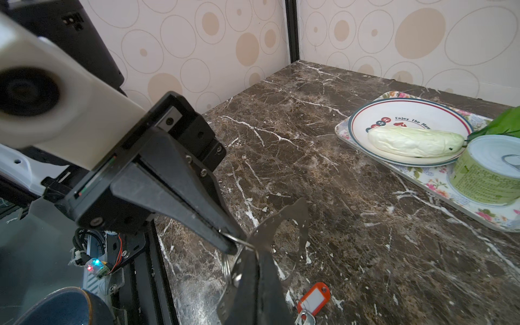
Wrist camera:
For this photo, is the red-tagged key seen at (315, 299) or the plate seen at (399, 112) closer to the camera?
The red-tagged key
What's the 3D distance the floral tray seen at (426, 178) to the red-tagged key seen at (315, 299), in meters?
0.262 meters
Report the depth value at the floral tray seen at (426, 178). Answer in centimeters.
30.6 centimeters
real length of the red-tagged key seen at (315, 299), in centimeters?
3.9 centimeters
